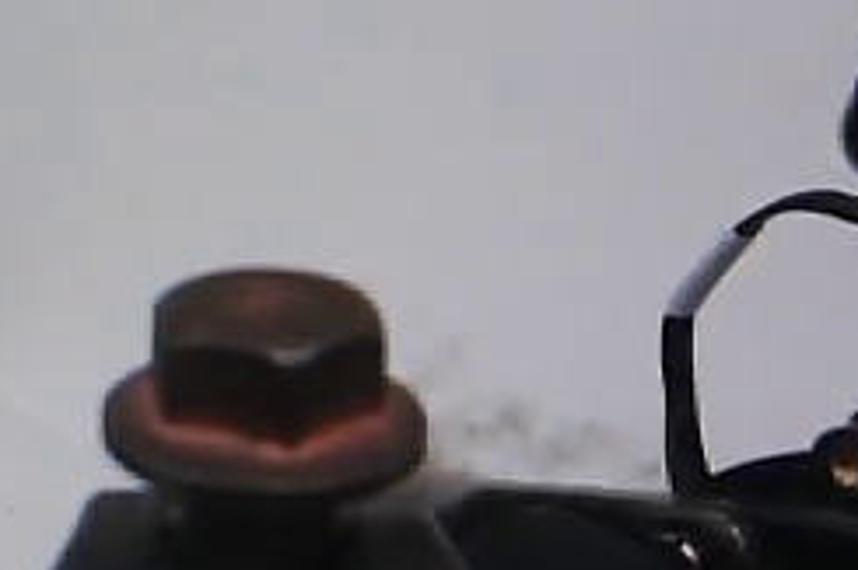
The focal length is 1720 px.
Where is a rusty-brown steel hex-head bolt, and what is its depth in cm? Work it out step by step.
Location: (264, 382)
Endpoints: (125, 377), (409, 388)
Span in pixels = √((409 − 125)² + (388 − 377)²) = 284 px
Physical span ≈ 1.9 cm
Distance = focal length × physical span ÷ span in pixels = 1720 × 1.9 ÷ 284 = 11.5 cm
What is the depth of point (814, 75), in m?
0.633
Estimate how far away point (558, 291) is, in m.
0.703
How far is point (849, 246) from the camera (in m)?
0.646
